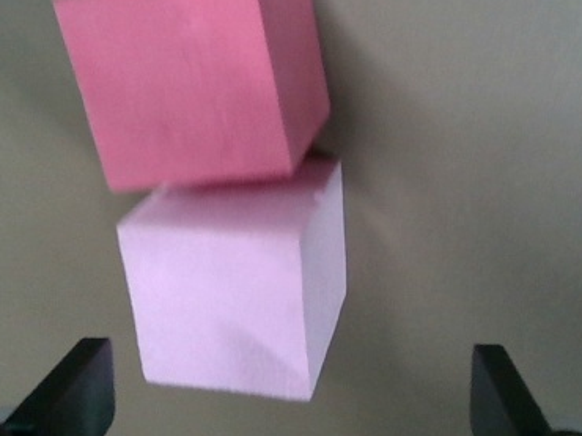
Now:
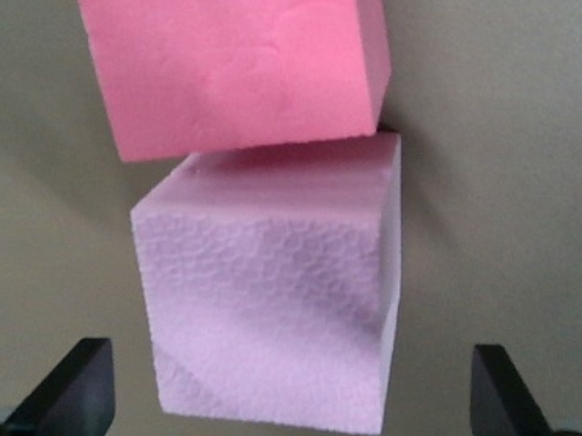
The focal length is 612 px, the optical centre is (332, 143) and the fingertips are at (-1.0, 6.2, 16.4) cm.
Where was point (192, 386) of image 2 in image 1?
[167, 361]
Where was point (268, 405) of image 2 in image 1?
[225, 376]
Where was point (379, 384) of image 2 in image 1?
[309, 359]
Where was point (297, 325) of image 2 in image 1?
[243, 316]
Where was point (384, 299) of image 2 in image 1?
[311, 296]
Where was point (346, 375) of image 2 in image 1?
[282, 354]
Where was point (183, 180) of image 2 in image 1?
[159, 200]
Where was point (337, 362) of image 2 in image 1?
[274, 344]
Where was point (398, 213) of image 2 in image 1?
[339, 216]
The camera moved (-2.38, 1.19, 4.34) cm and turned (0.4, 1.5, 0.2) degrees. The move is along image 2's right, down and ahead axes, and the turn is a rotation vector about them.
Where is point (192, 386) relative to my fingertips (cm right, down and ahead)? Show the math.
Same point in image 1: (167, 361)
Lens distortion: small
Without the rotation = (167, 361) rotated by (-0.4, -1.5, -0.2) degrees = (150, 368)
Shift in x = 150 - 192 = -42 px
Pixels from centre = 150 - 332 = -182 px
Depth = (focal length * move right - pixels from centre * move ahead) / shift = (612 * (-2.38) - (-182) * 4.34) / (-42) = (-1456.56 - (-789.88)) / (-42) = -666.68 / (-42) = 15.9 cm
Right of the camera = (x - centre x) * depth / focal length = (192 - 332) * 15.9 / 612 = -3.6 cm
Down from the camera = (y - centre y) * depth / focal length = (386 - 143) * 15.9 / 612 = 6.3 cm
Offset = (right, down, depth) - fingertips = (-3.6, 6.3, 15.9) - (-1.0, 6.2, 16.4) = (-2.6, 0.1, -0.5) cm
Between the fingers? maybe
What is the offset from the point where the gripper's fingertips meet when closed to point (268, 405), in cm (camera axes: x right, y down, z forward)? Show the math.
Same point in image 1: (225, 376)
Lens distortion: small
Without the rotation = (225, 376) rotated by (-0.4, -1.5, -0.2) degrees = (209, 382)
Shift in x = 209 - 268 = -59 px
Pixels from centre = 209 - 332 = -123 px
Depth = (focal length * move right - pixels from centre * move ahead) / shift = (612 * (-2.38) - (-123) * 4.34) / (-59) = (-1456.56 - (-533.82)) / (-59) = -922.74 / (-59) = 15.6 cm
Right of the camera = (x - centre x) * depth / focal length = (268 - 332) * 15.6 / 612 = -1.6 cm
Down from the camera = (y - centre y) * depth / focal length = (405 - 143) * 15.6 / 612 = 6.7 cm
Offset = (right, down, depth) - fingertips = (-1.6, 6.7, 15.6) - (-1.0, 6.2, 16.4) = (-0.6, 0.5, -0.8) cm
Between the fingers? yes
